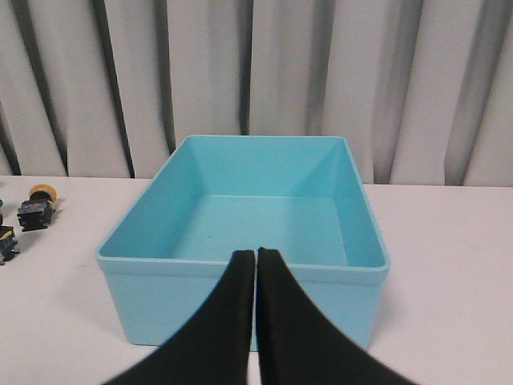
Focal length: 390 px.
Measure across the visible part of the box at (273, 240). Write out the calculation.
True span ≈ 24.0 cm
Endpoints: (107, 239), (382, 242)
Span in the image = √((382 − 107)² + (242 − 239)²) = 275 px
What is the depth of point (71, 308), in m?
0.42
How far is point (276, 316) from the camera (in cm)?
7.8
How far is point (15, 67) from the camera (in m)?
0.63
